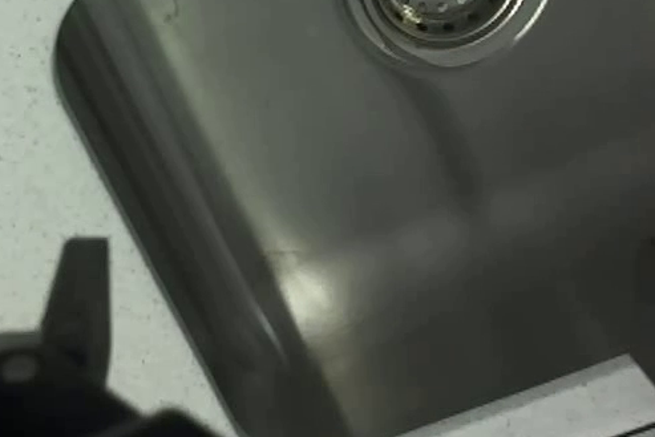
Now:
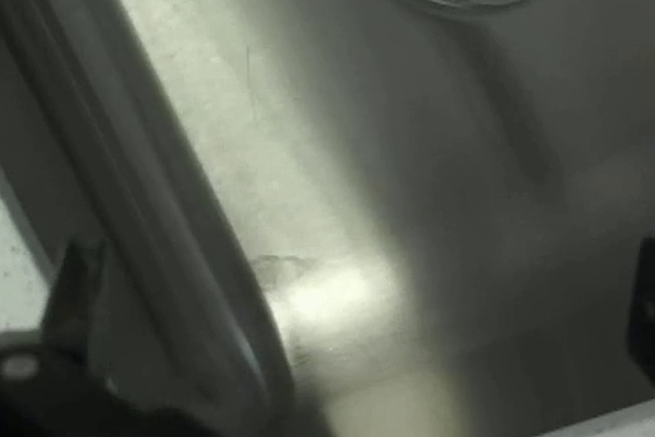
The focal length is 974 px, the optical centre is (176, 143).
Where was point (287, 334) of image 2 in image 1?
[296, 310]
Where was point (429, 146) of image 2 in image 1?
[400, 168]
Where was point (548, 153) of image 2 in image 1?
[485, 171]
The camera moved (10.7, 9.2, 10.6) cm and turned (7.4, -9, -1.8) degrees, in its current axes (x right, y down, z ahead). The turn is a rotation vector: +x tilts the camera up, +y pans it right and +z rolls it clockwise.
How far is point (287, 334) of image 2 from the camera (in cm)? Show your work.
Same point in image 1: (296, 310)
Lens distortion: small
With the camera's turn undone = (296, 310) rotated by (-7.4, 9, 1.8) degrees = (455, 458)
Shift in x = 455 - 287 = 168 px
Pixels from centre = 455 - 176 = 279 px
Depth = (focal length × move right - pixels from centre × move ahead) / shift = (974 × 10.7 - 279 × 10.6) / 168 = (10421.8 - 2957.4) / 168 = 7464.4 / 168 = 44.4 cm
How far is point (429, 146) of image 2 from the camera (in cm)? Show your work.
Same point in image 1: (400, 168)
Lens distortion: small
With the camera's turn undone = (400, 168) rotated by (-7.4, 9, 1.8) degrees = (570, 310)
Shift in y = 310 - 146 = 164 px
Pixels from centre = 310 - 143 = 167 px
Depth = (focal length × move down - pixels from centre × move ahead) / shift = (974 × 9.2 - 167 × 10.6) / 164 = (8960.8 - 1770.2) / 164 = 7190.6 / 164 = 43.8 cm
